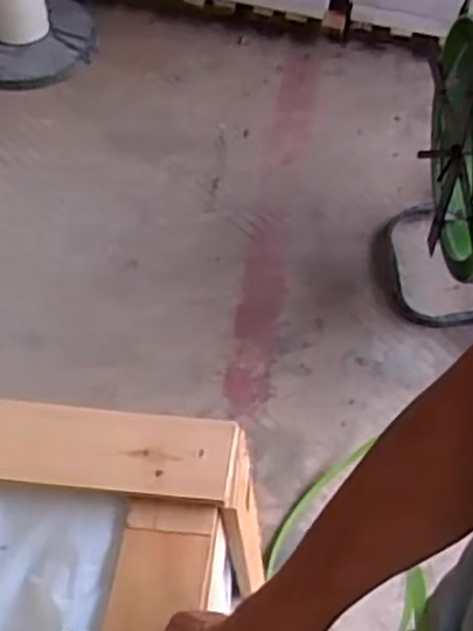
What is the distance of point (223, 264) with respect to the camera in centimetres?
190.3

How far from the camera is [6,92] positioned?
229.6 cm

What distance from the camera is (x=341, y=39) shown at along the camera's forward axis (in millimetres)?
2415

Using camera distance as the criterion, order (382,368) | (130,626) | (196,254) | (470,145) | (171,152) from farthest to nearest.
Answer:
(171,152), (196,254), (382,368), (470,145), (130,626)

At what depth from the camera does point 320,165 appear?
2.155m

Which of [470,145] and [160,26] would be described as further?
[160,26]

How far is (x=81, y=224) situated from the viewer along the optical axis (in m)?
1.966

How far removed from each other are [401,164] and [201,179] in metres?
0.565

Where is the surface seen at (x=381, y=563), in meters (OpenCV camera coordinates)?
(0.086, 0.148, 0.436)

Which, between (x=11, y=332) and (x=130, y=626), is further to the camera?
(x=11, y=332)

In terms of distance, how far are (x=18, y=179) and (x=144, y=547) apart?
1.604m

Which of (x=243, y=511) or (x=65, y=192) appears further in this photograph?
(x=65, y=192)

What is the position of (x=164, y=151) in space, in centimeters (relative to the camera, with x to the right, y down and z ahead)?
(-19.9, -45.6, 215.5)

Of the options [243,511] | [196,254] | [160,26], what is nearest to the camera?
[243,511]

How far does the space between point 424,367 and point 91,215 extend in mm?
925

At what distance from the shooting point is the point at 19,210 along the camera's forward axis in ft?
6.598

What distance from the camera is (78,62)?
2296mm

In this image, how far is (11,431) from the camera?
27.82 inches

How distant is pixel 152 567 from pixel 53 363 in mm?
1184

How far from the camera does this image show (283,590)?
1.505 feet

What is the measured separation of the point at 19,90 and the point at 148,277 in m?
0.822

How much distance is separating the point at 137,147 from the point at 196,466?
1.612 m

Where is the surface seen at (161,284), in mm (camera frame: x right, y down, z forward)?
(-181, -74, 1871)
